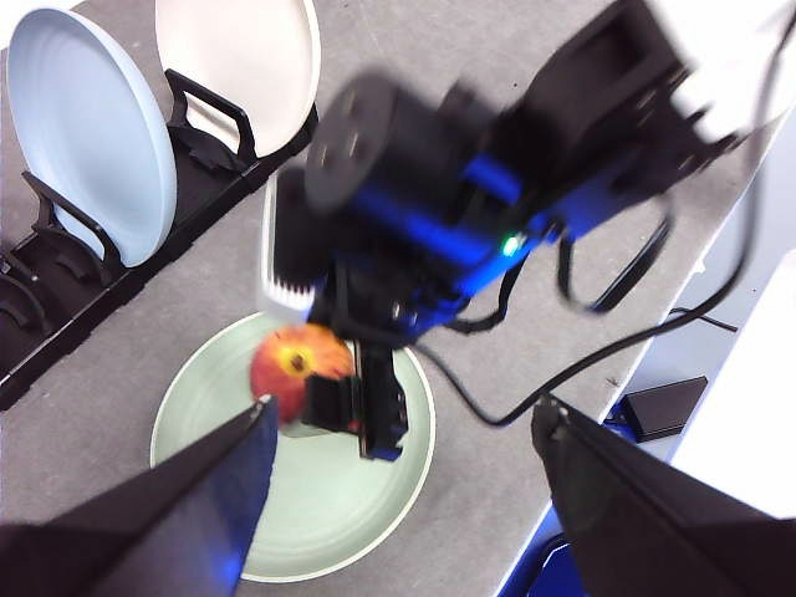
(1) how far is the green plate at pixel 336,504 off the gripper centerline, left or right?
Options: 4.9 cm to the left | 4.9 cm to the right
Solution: 4.9 cm to the left
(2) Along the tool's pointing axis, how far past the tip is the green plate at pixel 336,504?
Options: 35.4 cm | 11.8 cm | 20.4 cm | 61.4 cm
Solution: 20.4 cm
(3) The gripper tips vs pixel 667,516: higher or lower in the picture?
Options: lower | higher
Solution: higher
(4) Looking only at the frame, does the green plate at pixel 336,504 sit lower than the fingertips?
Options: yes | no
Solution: yes
